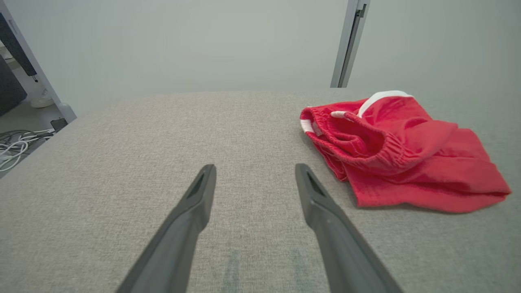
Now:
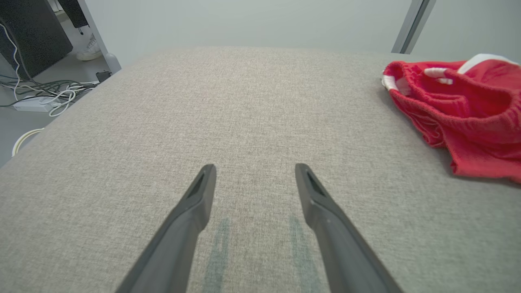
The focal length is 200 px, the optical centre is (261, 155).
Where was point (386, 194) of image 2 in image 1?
[297, 234]
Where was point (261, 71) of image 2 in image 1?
[200, 121]
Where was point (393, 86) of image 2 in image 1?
[308, 128]
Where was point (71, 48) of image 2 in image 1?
[25, 95]
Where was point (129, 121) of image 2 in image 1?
[62, 185]
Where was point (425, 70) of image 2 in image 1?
[331, 112]
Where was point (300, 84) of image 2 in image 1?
[233, 130]
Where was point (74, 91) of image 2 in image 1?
[26, 142]
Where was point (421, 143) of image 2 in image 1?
[332, 178]
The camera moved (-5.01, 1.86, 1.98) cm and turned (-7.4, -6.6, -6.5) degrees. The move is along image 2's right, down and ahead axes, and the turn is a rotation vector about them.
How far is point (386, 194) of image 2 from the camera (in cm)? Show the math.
Same point in image 1: (297, 234)
Lens distortion: small
Corrected for the turn = (297, 234) rotated by (7.4, 6.6, 6.5) degrees = (312, 212)
Shift in x = 312 - 386 = -74 px
Pixels from centre = 312 - 261 = 51 px
Depth = (focal length * move right - pixels from centre * move ahead) / shift = (200 * (-5.01) - 51 * 1.98) / (-74) = (-1002 - 100.98) / (-74) = -1102.98 / (-74) = 14.9 cm
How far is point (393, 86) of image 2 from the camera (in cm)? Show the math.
Same point in image 1: (308, 128)
Lens distortion: small
Corrected for the turn = (308, 128) rotated by (7.4, 6.6, 6.5) degrees = (339, 107)
Shift in x = 339 - 393 = -54 px
Pixels from centre = 339 - 261 = 78 px
Depth = (focal length * move right - pixels from centre * move ahead) / shift = (200 * (-5.01) - 78 * 1.98) / (-54) = (-1002 - 154.44) / (-54) = -1156.44 / (-54) = 21.4 cm
